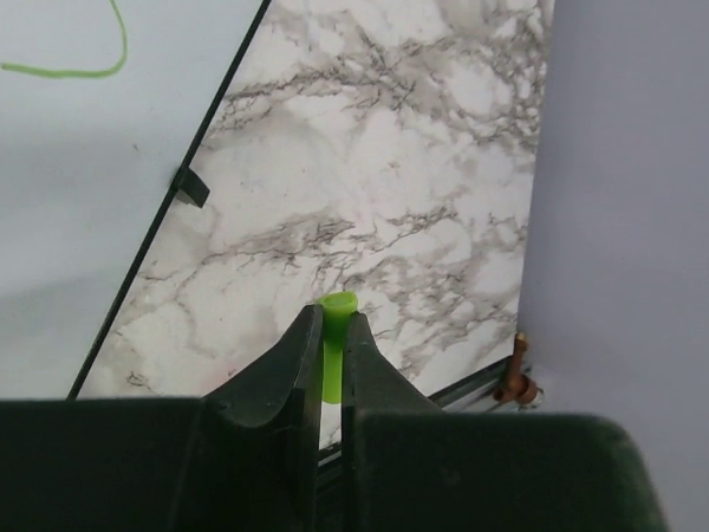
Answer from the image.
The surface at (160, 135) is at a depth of 238 millimeters.
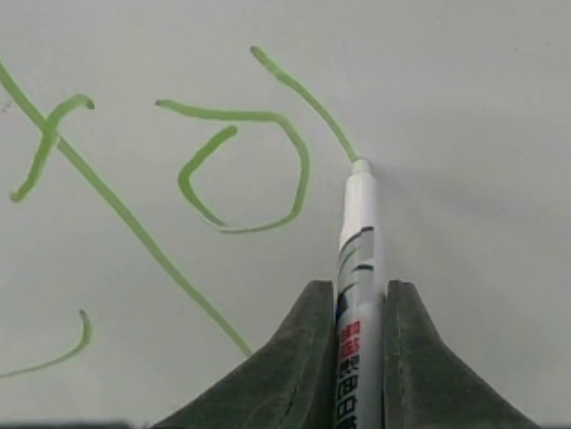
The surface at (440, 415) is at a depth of 81 millimeters.
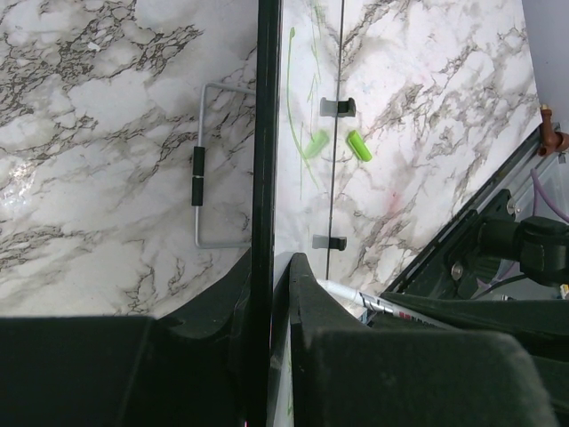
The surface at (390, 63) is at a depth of 436 millimeters.
